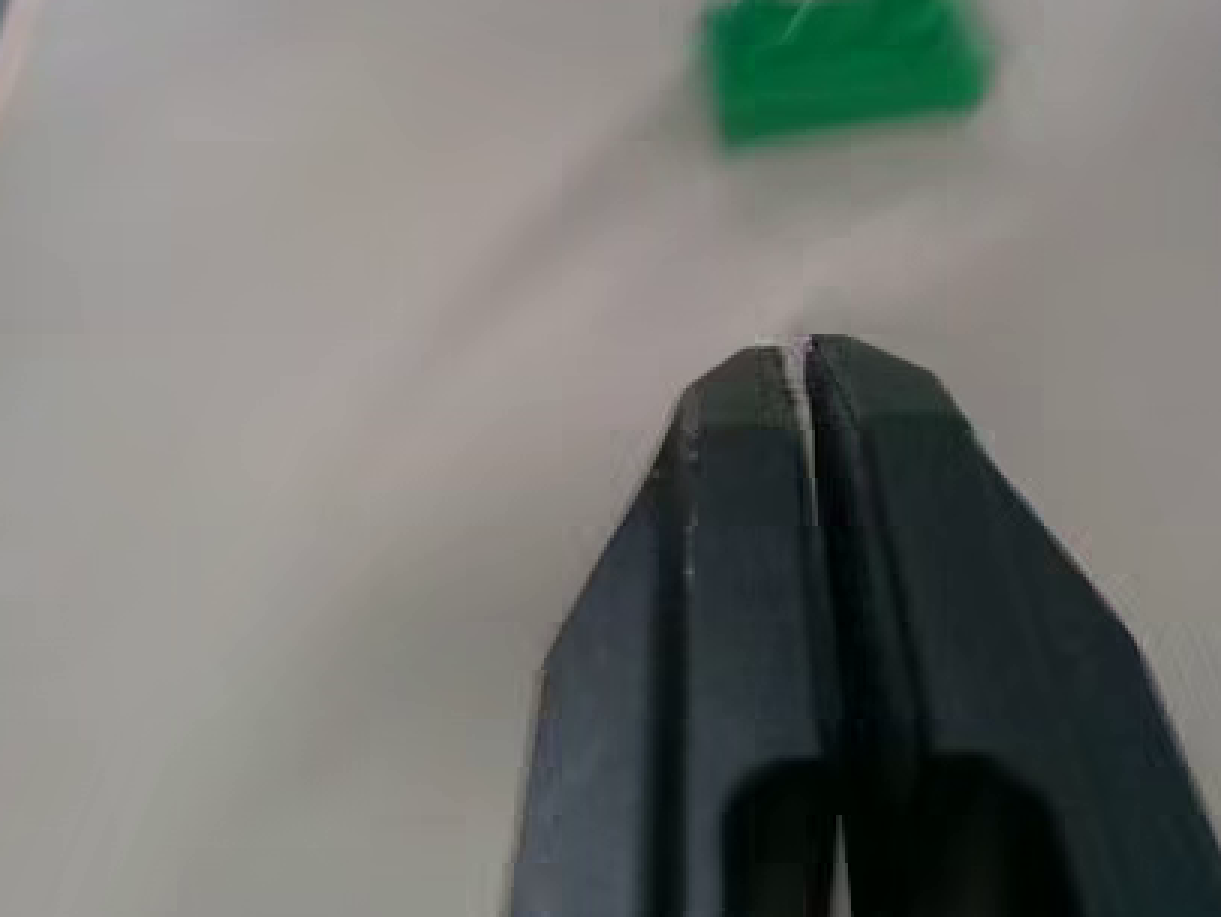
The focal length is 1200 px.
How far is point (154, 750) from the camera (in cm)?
10.2
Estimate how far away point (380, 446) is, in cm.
11.7
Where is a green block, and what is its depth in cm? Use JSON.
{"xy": [843, 55], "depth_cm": 13.4}
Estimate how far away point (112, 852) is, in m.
0.097
